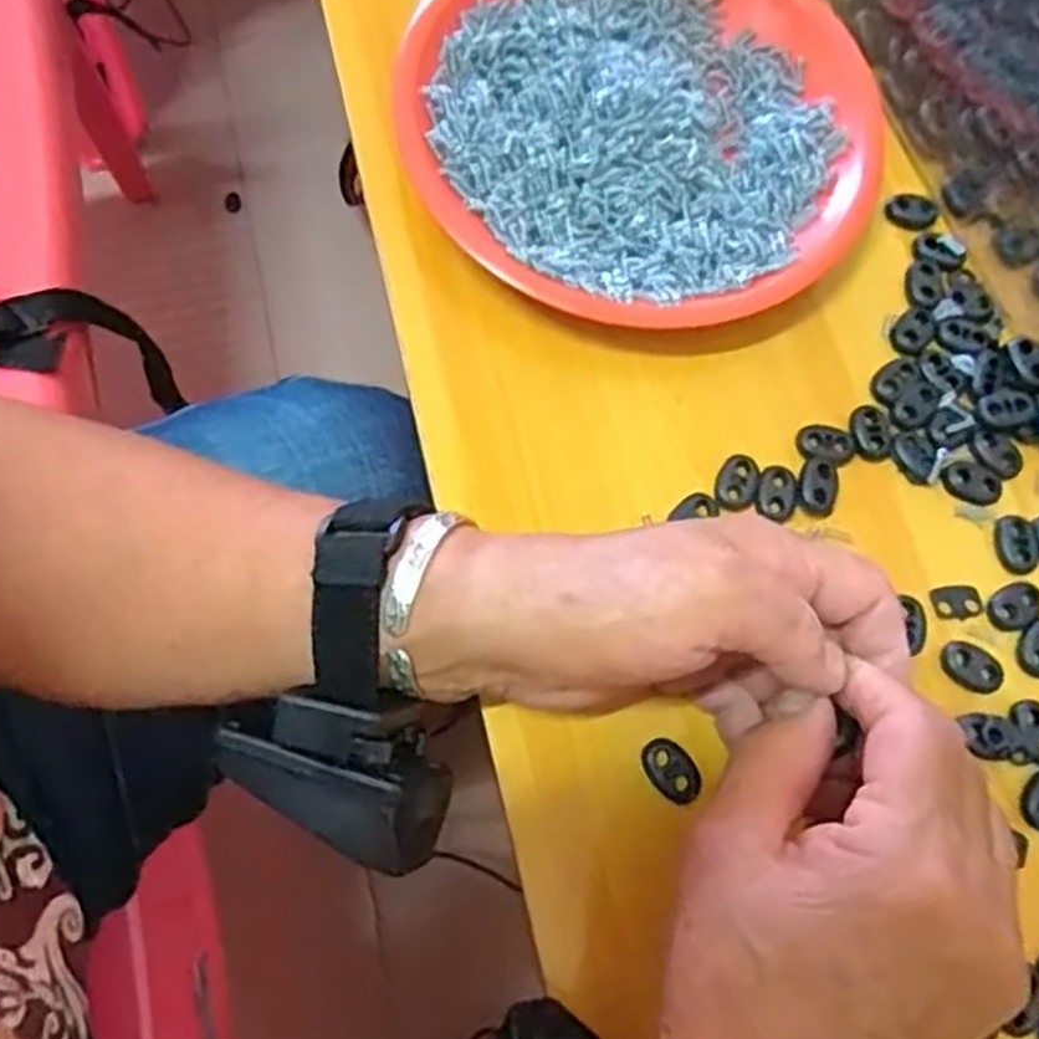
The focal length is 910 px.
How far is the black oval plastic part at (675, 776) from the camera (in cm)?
30.4
